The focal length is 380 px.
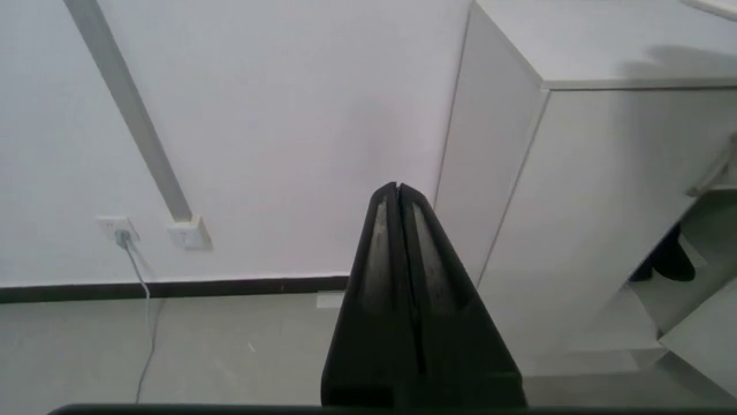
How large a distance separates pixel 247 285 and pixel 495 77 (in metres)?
0.856

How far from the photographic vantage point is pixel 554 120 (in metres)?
0.393

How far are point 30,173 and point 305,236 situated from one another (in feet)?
1.947

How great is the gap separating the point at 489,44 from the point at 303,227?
592 millimetres

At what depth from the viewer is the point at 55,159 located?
0.766 metres

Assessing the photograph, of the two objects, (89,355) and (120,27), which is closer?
(120,27)

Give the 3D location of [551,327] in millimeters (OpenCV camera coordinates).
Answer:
(367, 230, 750)

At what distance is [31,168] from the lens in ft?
2.557

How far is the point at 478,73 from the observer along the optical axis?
563 millimetres

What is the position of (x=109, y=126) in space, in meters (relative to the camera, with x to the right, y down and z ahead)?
(-0.490, -0.164, 0.715)

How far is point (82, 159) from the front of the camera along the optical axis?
0.768 m

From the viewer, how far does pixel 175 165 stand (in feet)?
2.558

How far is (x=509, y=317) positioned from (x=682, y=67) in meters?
0.472

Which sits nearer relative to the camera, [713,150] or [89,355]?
[713,150]

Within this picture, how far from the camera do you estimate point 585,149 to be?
0.422 m

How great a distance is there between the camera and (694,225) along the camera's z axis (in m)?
0.791

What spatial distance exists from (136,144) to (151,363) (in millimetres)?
603

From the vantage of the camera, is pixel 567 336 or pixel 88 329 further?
pixel 88 329

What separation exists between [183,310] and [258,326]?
0.229 meters

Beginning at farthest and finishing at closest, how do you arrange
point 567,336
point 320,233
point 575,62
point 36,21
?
point 320,233 → point 567,336 → point 36,21 → point 575,62

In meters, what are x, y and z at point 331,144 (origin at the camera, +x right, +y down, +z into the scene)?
(-0.073, -0.137, 0.763)

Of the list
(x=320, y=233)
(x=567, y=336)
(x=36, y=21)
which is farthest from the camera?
(x=320, y=233)

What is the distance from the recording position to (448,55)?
646 mm
